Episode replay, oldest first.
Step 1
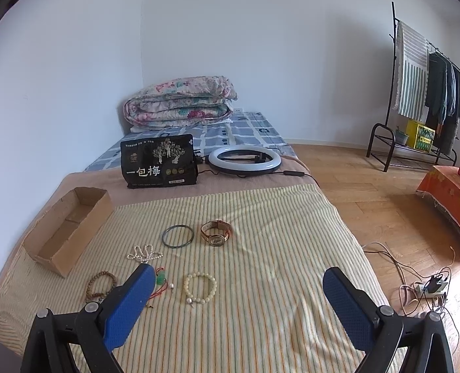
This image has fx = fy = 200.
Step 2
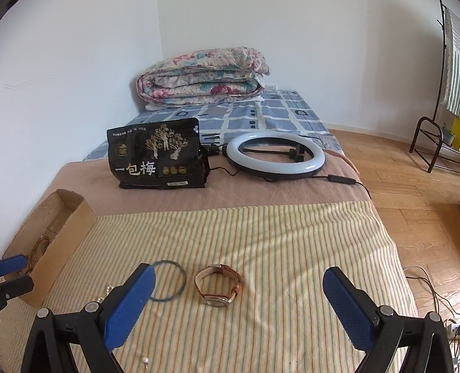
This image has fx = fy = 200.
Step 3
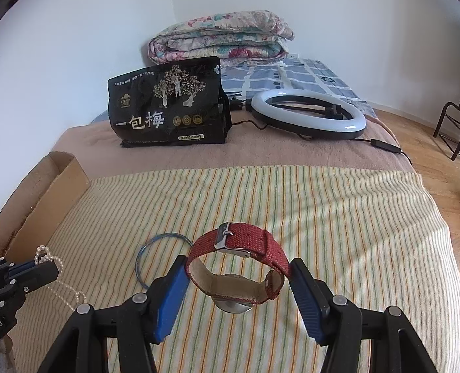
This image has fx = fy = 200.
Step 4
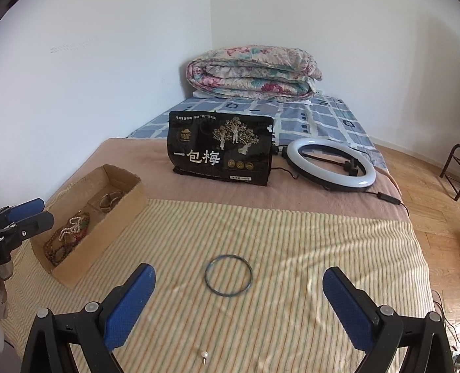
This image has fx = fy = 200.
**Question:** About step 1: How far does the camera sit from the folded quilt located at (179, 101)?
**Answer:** Roughly 119.3 cm.

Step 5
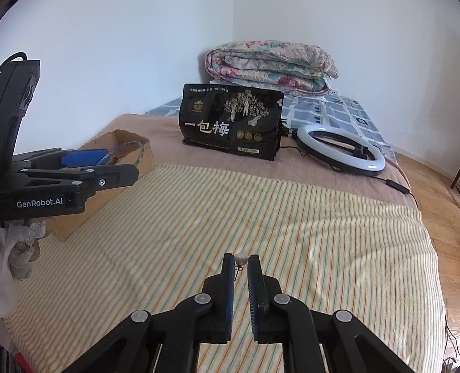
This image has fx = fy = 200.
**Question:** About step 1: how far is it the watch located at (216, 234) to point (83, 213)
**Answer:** Estimated: 41.4 cm.

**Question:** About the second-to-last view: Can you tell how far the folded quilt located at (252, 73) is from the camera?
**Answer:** Roughly 97.9 cm.

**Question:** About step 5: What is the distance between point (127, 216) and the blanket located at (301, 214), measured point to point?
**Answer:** Straight line: 27.6 cm.

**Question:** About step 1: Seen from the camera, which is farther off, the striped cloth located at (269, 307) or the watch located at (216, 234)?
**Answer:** The more distant is the watch.

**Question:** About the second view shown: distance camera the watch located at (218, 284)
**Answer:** 25.2 cm.

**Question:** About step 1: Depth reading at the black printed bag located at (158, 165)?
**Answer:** About 57.4 cm.

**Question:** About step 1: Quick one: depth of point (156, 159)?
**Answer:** It's about 57.1 cm away.

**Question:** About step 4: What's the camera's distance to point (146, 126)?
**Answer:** Close to 82.5 cm.

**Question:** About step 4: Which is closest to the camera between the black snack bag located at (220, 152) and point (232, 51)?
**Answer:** Pretty sure it's the black snack bag located at (220, 152).

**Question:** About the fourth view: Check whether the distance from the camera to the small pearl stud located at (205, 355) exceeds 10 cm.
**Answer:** Yes.

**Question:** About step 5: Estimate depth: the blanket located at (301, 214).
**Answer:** Roughly 29.4 cm from the viewpoint.

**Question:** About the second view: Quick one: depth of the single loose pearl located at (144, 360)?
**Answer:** 16.1 cm.

